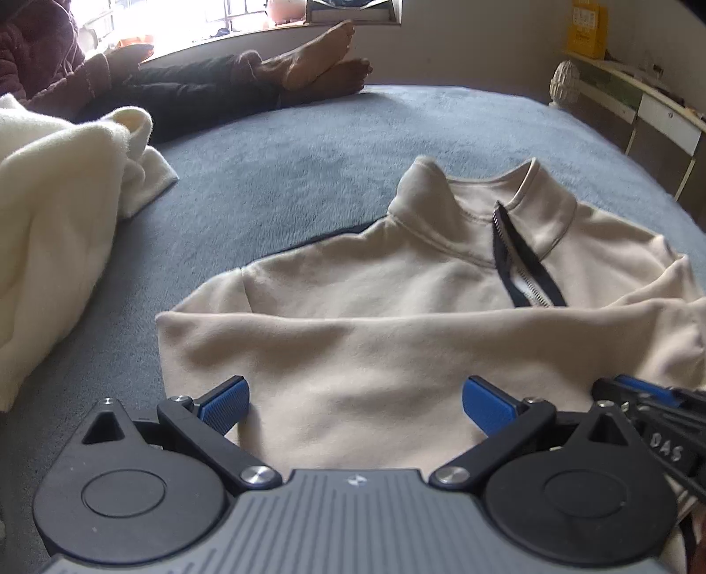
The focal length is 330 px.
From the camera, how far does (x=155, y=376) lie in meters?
0.174

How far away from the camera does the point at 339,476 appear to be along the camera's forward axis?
6.0 cm

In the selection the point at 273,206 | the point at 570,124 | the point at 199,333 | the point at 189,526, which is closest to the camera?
the point at 189,526

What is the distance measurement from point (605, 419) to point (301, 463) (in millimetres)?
116

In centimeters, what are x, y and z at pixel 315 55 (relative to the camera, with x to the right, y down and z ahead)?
(-7.8, -48.7, 51.2)

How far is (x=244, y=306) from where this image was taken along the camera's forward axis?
18.4cm

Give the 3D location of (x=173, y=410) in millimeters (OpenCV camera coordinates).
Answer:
(-52, 31, 81)

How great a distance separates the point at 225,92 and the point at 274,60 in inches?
5.18

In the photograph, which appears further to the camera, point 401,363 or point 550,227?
point 550,227

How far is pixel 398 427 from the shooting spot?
144 mm

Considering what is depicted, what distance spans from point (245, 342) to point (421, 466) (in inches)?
4.22

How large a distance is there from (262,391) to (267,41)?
1361 millimetres

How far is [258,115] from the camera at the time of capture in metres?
0.479

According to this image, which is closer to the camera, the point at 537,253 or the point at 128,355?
the point at 128,355

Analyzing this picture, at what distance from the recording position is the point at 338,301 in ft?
0.668

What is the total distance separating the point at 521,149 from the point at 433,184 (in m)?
0.244

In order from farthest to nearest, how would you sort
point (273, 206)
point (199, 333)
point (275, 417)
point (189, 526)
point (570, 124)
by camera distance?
point (570, 124)
point (273, 206)
point (199, 333)
point (275, 417)
point (189, 526)

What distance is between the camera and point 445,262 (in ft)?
0.725

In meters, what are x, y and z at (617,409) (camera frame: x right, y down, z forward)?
(0.083, 0.034, 0.075)

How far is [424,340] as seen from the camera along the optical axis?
0.170 m

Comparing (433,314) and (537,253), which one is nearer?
(433,314)

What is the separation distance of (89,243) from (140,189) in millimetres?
104

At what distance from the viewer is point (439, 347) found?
16.8cm
